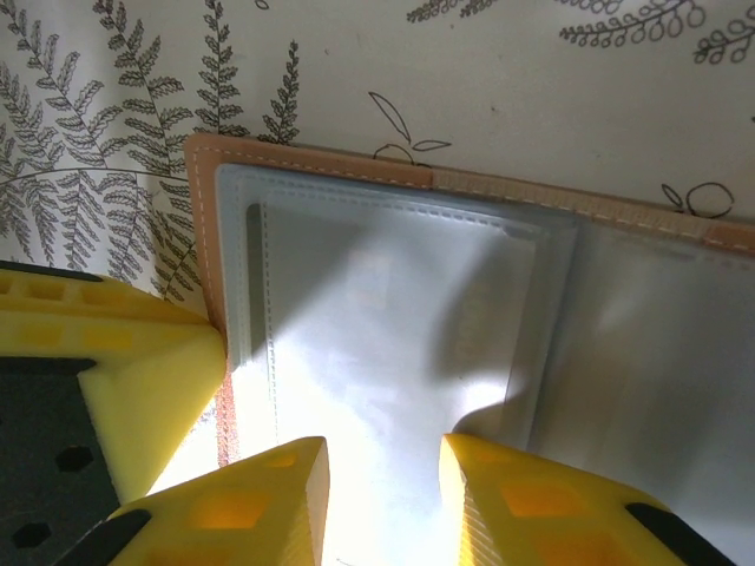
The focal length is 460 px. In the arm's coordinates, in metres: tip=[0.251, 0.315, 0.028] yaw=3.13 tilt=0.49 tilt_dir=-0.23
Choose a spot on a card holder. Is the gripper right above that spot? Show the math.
Card holder: at (391, 317)
Where the gripper would land: (410, 426)
Error right in the picture ≈ -0.004 m
Error up in the picture ≈ 0.026 m
Picture right, in the arm's axes = (cos(yaw), sin(yaw)) = (cos(3.13), sin(3.13)) = (-1.000, 0.012)
Picture up, in the arm's axes = (-sin(yaw), cos(yaw)) = (-0.012, -1.000)
Move = error right × picture right + error up × picture up = -0.004 × (-1.000, 0.012) + 0.026 × (-0.012, -1.000) = (0.004, -0.026) m
Goal = tip + move = (0.251, 0.315) + (0.004, -0.026) = (0.255, 0.289) m
Length of the move = √(0.004² + (-0.026)²) = 0.026 m
Lined up (within 0.02 m)? 0.026 ≥ 0.02, so no
